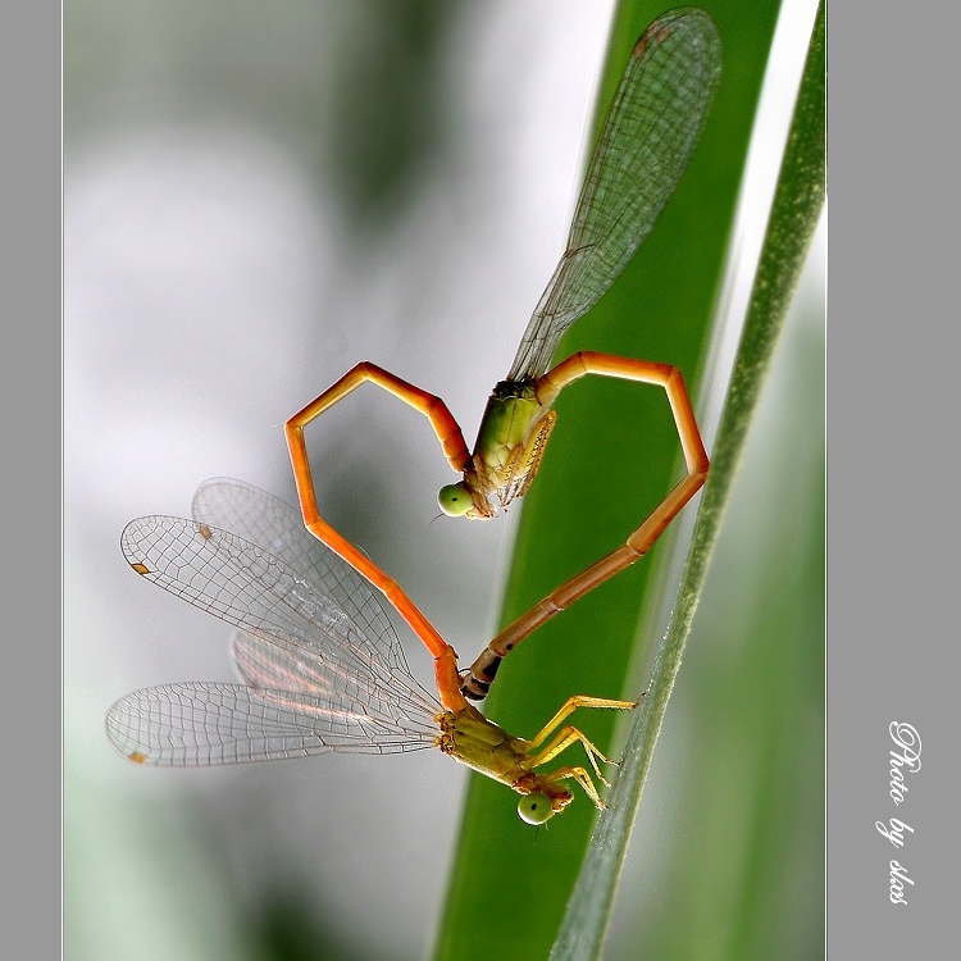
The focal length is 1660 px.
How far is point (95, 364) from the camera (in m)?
0.076
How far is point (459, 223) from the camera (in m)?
0.077
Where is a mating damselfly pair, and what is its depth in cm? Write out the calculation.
Position in the image: (324, 578)
Edges: (254, 757), (715, 33)
Size in pixels = √((715 − 254)² + (757 − 33)²) = 858 px
Actual size ≈ 4.0 cm
Depth = focal length × actual size ÷ size in pixels = 1660 × 4.0 ÷ 858 = 7.7 cm
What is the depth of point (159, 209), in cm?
7.7
